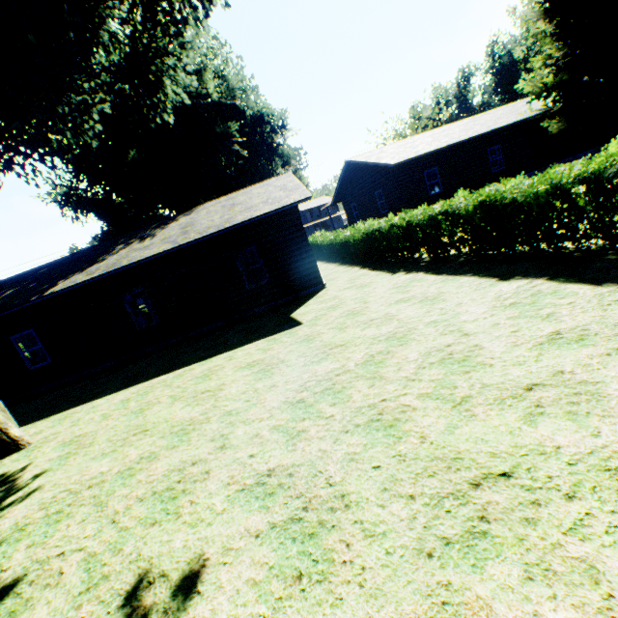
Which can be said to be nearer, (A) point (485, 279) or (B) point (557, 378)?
(B) point (557, 378)

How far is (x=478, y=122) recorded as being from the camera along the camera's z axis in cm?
2280

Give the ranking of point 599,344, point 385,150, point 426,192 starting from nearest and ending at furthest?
1. point 599,344
2. point 426,192
3. point 385,150

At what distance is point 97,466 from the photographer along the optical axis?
198 inches

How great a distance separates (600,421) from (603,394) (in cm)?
40

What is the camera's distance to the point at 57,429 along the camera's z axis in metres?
7.68

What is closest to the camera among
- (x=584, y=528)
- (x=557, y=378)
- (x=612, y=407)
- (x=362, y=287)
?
(x=584, y=528)

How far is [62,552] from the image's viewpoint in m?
3.39

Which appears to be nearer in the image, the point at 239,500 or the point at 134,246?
the point at 239,500

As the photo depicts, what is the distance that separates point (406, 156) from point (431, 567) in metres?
20.8

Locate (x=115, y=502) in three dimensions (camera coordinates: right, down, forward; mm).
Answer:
(-2456, 2456, 3920)

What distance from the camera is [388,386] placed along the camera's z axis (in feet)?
13.9

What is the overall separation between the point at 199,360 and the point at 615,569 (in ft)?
29.3

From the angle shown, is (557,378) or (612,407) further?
(557,378)

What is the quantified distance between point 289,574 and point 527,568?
62.3 inches

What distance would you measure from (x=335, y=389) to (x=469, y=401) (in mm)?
1881

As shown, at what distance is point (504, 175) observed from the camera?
70.3 feet

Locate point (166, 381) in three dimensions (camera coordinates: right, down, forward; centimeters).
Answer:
(-380, 195, 825)

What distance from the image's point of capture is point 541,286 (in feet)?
18.4

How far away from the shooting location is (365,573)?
213cm

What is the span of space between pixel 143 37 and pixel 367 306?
10176 mm

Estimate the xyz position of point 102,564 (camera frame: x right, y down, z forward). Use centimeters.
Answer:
(-202, 250, 303)

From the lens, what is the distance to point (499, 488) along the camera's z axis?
2.36 metres
